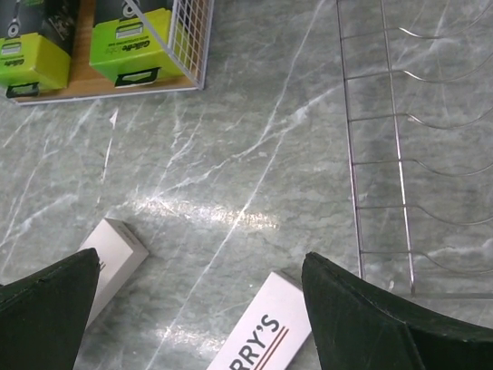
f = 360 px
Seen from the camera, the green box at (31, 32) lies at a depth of 17.1 inches.
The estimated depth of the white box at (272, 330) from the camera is 12.4 inches.
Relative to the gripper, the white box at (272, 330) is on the right.
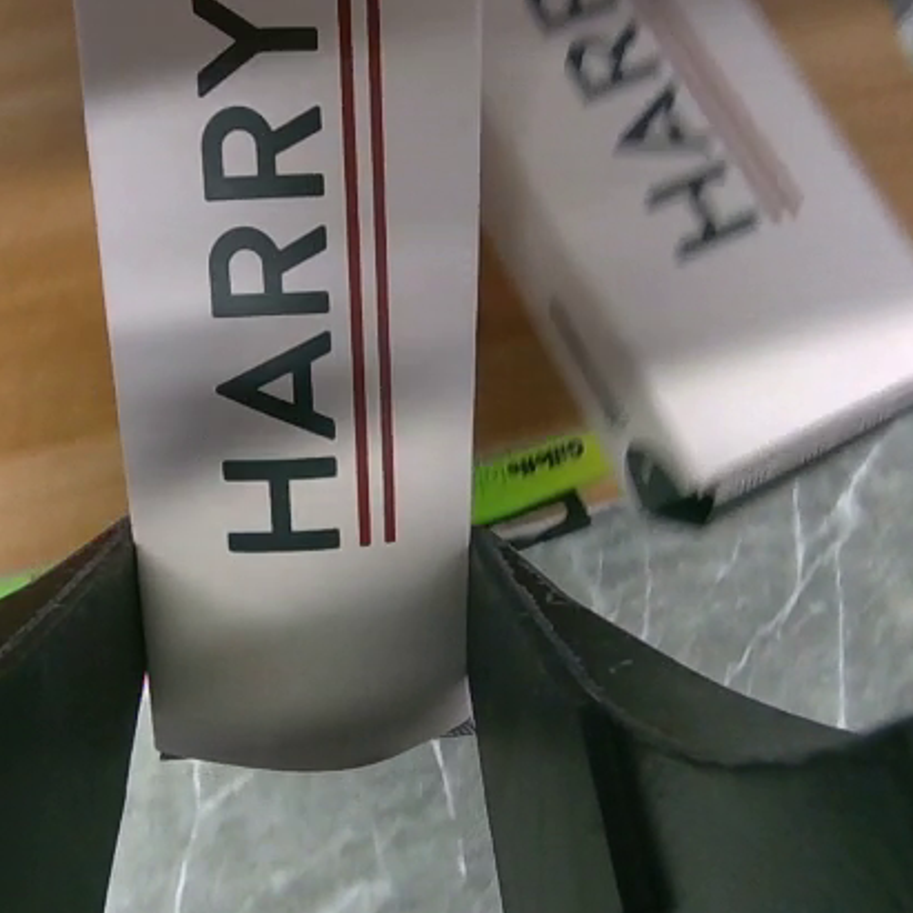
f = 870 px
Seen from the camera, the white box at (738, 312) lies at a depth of 5.7 inches.
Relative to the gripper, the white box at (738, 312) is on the right.
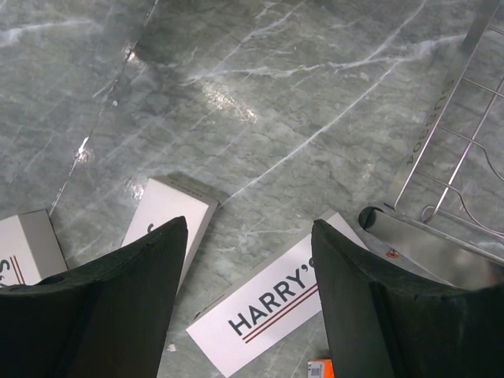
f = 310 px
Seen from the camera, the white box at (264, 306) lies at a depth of 10.1 inches.
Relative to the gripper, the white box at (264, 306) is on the right.
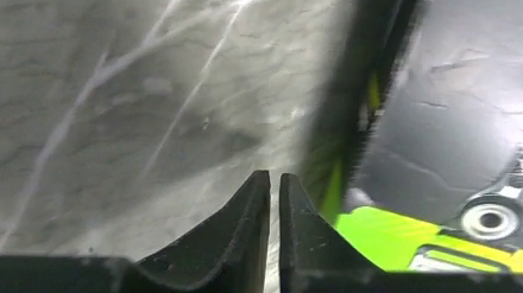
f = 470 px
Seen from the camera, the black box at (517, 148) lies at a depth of 5.8 inches.
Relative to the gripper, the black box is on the right.
